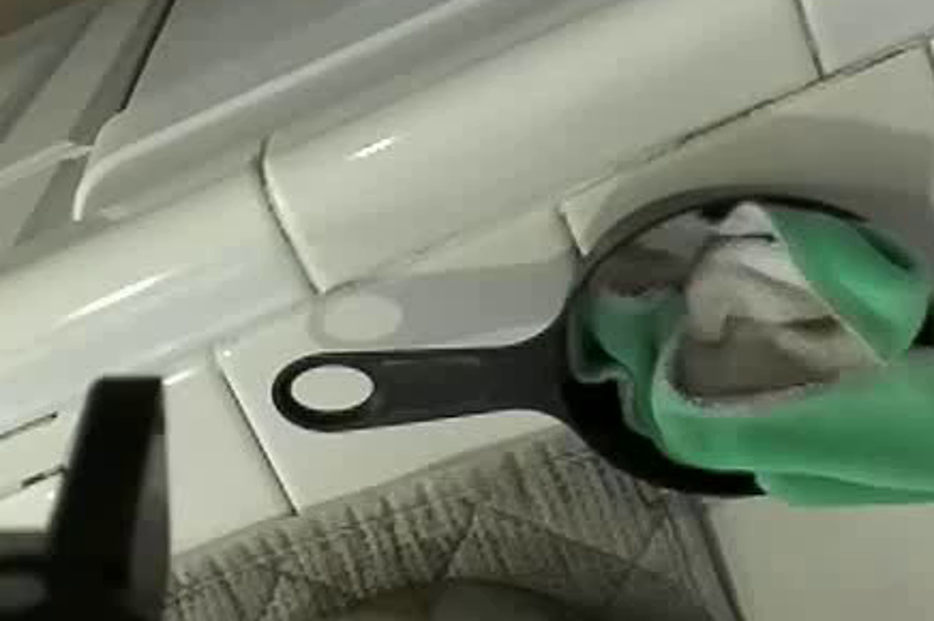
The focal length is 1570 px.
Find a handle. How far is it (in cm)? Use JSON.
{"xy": [429, 382], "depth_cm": 46.9}
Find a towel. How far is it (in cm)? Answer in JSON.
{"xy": [752, 317], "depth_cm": 46.4}
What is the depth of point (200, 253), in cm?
45.8
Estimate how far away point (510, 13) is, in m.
0.479
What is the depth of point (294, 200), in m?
0.452
